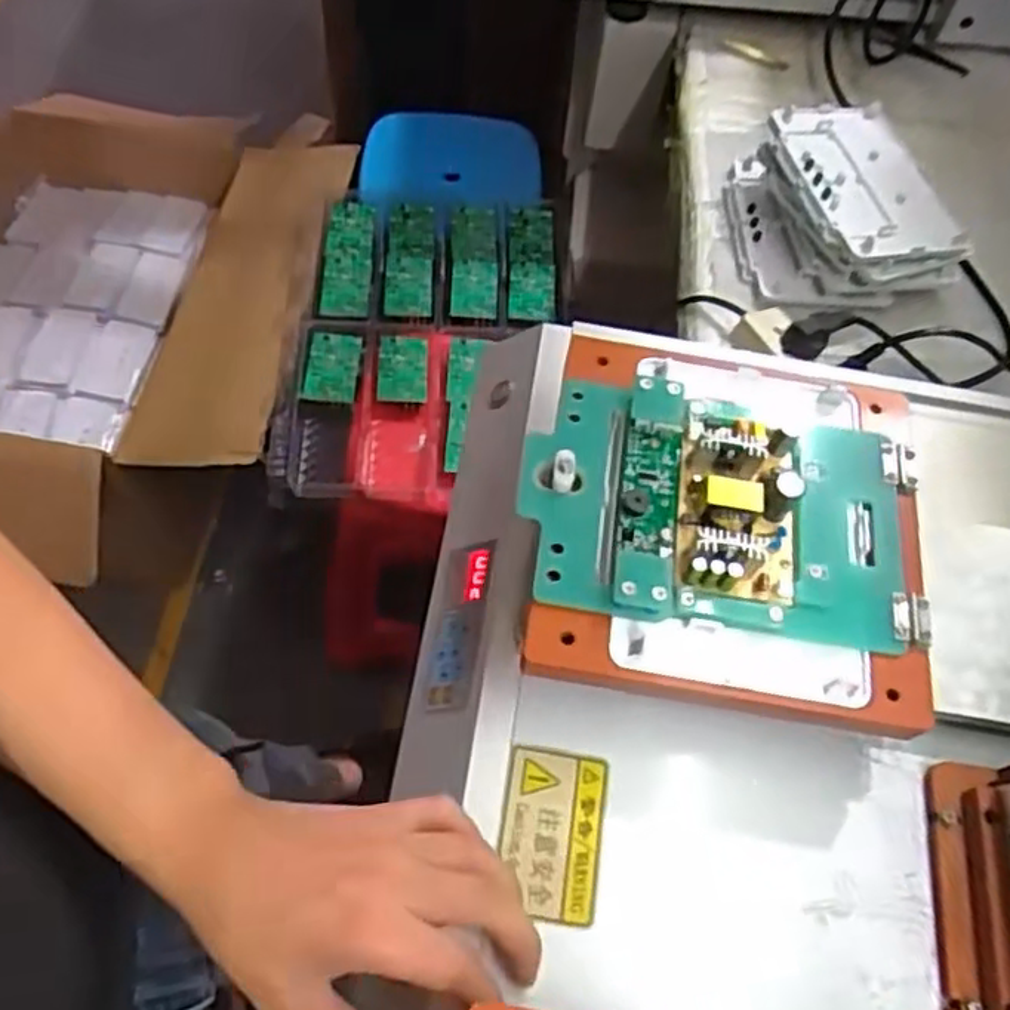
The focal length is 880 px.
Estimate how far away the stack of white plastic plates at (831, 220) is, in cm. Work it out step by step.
Edges: (731, 239), (968, 239)
Real span ≈ 22.4 cm
Span in the image = 968 - 731 = 237 px
Depth = focal length * real span / span in the image = 880 * 22.4 / 237 = 83.2 cm
